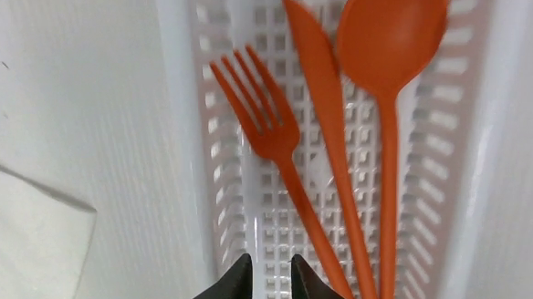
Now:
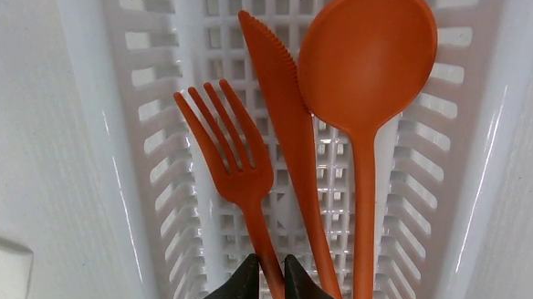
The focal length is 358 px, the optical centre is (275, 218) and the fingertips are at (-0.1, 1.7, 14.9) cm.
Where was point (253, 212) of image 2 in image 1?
[287, 171]
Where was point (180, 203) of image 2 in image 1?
[225, 162]
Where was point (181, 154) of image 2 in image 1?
[229, 118]
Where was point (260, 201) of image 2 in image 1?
[292, 161]
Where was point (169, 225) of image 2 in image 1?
[215, 181]
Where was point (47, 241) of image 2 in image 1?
[108, 200]
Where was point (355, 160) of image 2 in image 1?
[381, 121]
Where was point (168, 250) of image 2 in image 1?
[214, 205]
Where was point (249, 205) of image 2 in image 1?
[283, 164]
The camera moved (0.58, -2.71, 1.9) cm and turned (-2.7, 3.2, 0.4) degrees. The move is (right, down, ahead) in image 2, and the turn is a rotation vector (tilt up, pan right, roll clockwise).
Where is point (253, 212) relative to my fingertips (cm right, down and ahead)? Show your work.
Match in image 1: (287, 171)
Lens distortion: small
With the camera's turn undone = (287, 171) rotated by (2.7, -3.2, -0.4) degrees = (267, 154)
Shift in y = 154 − 212 = -58 px
Pixels from centre = 154 − 218 = -64 px
Depth = (focal length × move down − pixels from centre × move ahead) / shift = (358 × (-2.71) − (-64) × 1.9) / (-58) = (-970.18 − (-121.6)) / (-58) = -848.58 / (-58) = 14.6 cm
Right of the camera = (x − centre x) × depth / focal length = (253 − 275) × 14.6 / 358 = -0.9 cm
Down from the camera = (y − centre y) × depth / focal length = (212 − 218) × 14.6 / 358 = -0.2 cm
Offset = (right, down, depth) − fingertips = (-0.9, -0.2, 14.6) − (-0.1, 1.7, 14.9) = (-0.8, -1.9, -0.3) cm
Would the fingertips close on that exact spot? maybe
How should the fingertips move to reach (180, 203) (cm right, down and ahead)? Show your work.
Match in image 1: (225, 162)
Lens distortion: small
With the camera's turn undone = (225, 162) rotated by (2.7, -3.2, -0.4) degrees = (203, 144)
Shift in y = 144 − 203 = -59 px
Pixels from centre = 144 − 218 = -74 px
Depth = (focal length × move down − pixels from centre × move ahead) / shift = (358 × (-2.71) − (-74) × 1.9) / (-59) = (-970.18 − (-140.6)) / (-59) = -829.58 / (-59) = 14.1 cm
Right of the camera = (x − centre x) × depth / focal length = (180 − 275) × 14.1 / 358 = -3.7 cm
Down from the camera = (y − centre y) × depth / focal length = (203 − 218) × 14.1 / 358 = -0.6 cm
Offset = (right, down, depth) − fingertips = (-3.7, -0.6, 14.1) − (-0.1, 1.7, 14.9) = (-3.6, -2.3, -0.8) cm
Would the fingertips close on that exact spot? no
